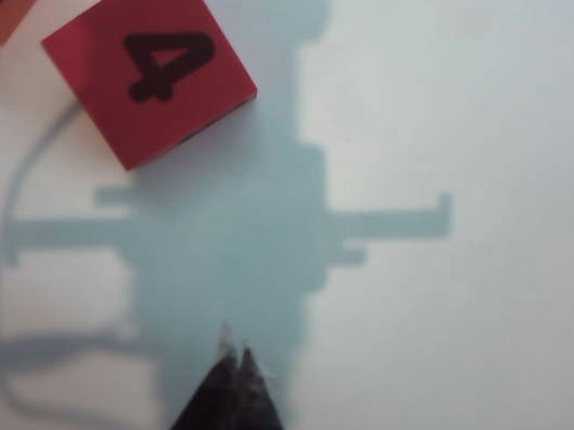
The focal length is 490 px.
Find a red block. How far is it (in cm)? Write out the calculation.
Pixel: (146, 58)
Endpoints: (84, 106), (217, 24)
Apparent size = √((217 - 84)² + (106 - 24)²) = 156 px
Physical size ≈ 5.0 cm
Depth = focal length · physical size / apparent size = 490 · 5.0 / 156 = 15.7 cm
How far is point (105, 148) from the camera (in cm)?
20.7
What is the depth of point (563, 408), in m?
0.234
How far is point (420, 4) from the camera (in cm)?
21.2
